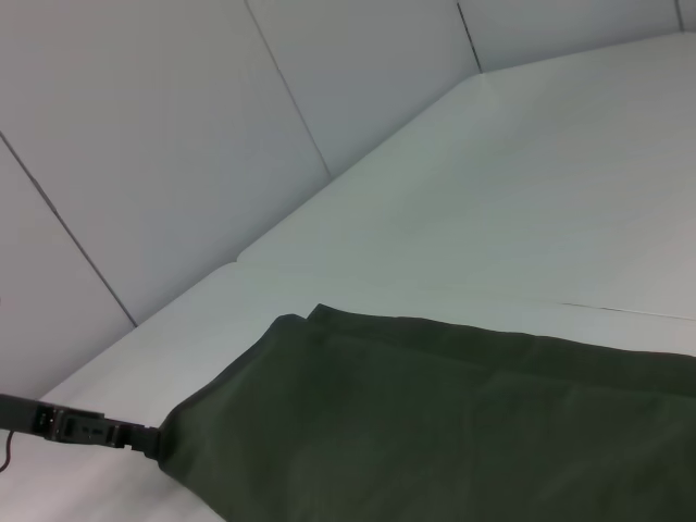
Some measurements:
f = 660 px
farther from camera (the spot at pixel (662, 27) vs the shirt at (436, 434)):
spot at pixel (662, 27)
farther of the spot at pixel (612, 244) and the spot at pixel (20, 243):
spot at pixel (20, 243)
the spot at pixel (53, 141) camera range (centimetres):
80.0
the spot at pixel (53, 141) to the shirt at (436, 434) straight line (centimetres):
60.9
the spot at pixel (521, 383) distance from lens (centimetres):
44.3
